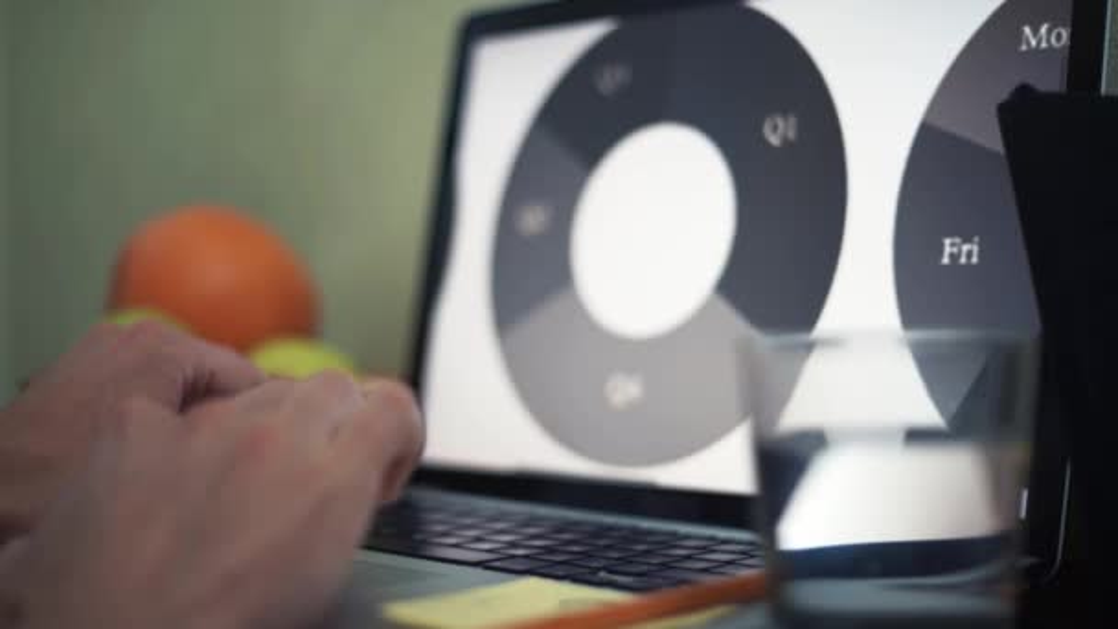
the green apple at pixel column 300, row 357 camera range:
33.0 inches
d(the green apple at pixel column 300, row 357, point column 616, row 285):
6.6 inches
point column 616, row 285 depth:
30.0 inches
lens-to-point column 423, row 32 distance:
39.2 inches
camera depth of point column 1056, row 41:
25.3 inches
distance point column 916, row 368 to point column 1056, row 41:
7.5 inches
point column 916, row 368 observed depth:
20.3 inches
